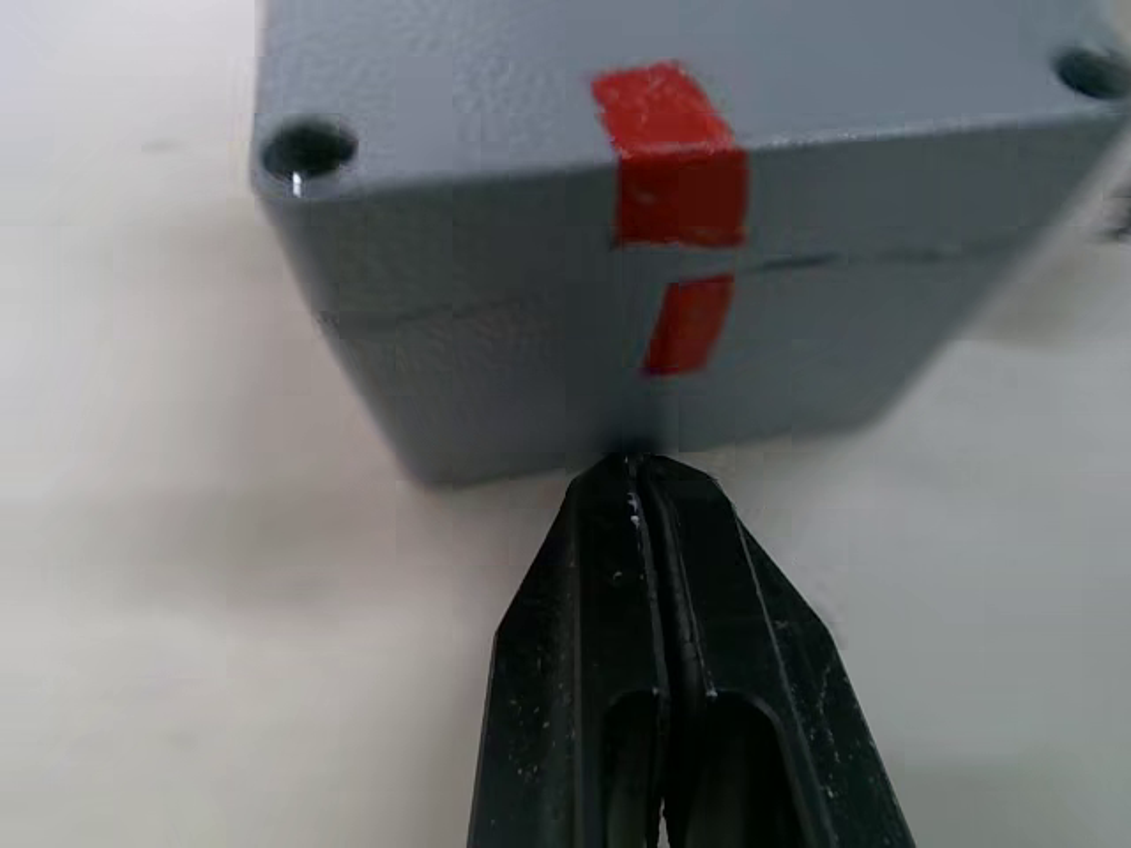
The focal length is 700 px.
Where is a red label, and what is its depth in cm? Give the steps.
Pixel: (681, 175)
Edges: (659, 65), (689, 244)
Apparent size = √((689 - 659)² + (244 - 65)²) = 181 px
Real size ≈ 1.6 cm
Depth = focal length × real size / apparent size = 700 × 1.6 / 181 = 6.2 cm
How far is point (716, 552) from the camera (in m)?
0.070
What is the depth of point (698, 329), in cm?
7.2
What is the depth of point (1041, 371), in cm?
10.1
